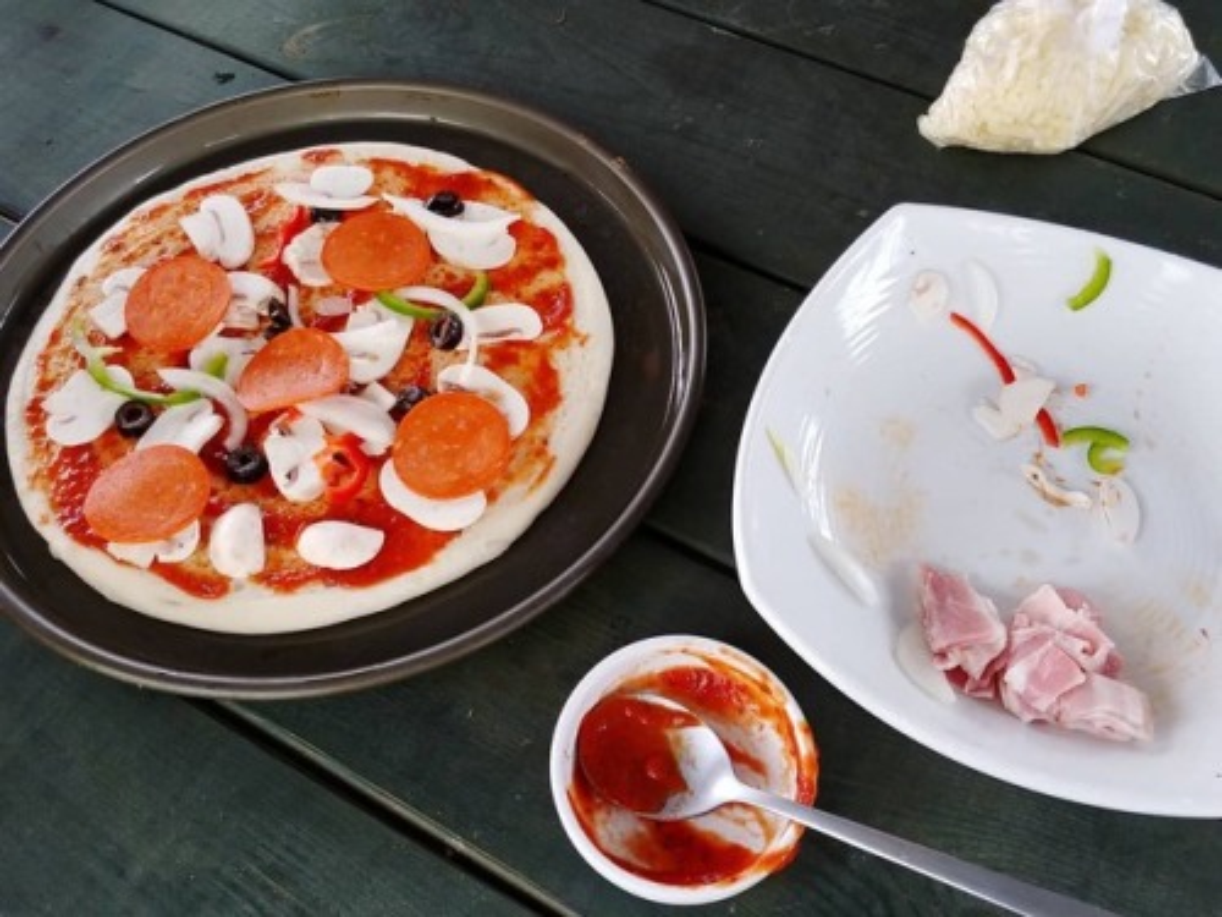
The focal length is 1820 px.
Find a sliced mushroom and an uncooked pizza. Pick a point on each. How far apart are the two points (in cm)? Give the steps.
Sliced mushroom: at (331, 189), depth ≈ 84.6 cm
Uncooked pizza: at (309, 390), depth ≈ 77.4 cm
Gap in the image plane ≈ 9.6 cm
Depth gap = 84.6 − 77.4 = 7.2 cm
Total distance = √(gap in the image plane² + depth gap²) = √(9.6² + 7.2²) = 12.0 cm
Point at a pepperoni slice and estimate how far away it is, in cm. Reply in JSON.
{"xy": [147, 495], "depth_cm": 74.8}
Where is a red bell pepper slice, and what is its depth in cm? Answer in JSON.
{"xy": [1005, 372], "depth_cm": 71.3}
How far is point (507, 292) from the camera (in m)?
0.817
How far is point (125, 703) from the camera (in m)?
0.714
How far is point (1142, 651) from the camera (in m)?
0.648
